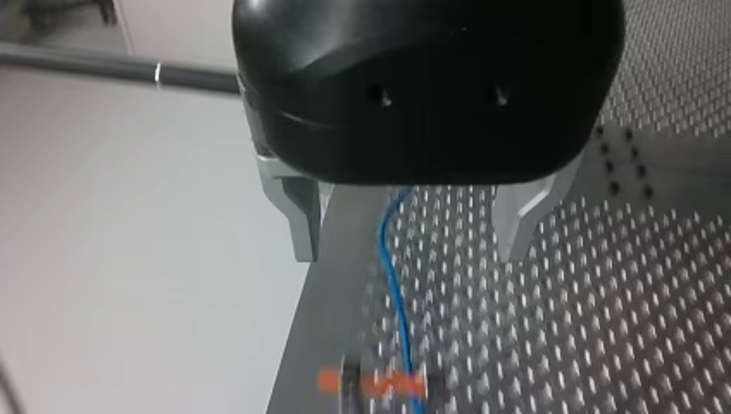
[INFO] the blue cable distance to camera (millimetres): 452
